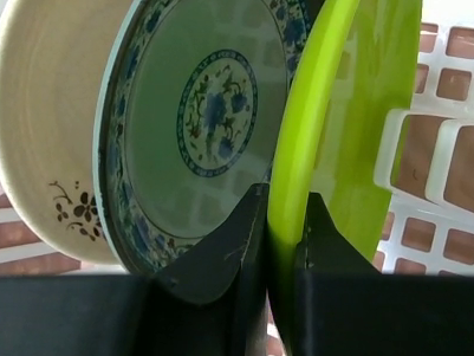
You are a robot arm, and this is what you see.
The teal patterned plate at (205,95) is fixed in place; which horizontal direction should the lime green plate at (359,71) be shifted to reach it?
left
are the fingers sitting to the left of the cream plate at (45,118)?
No
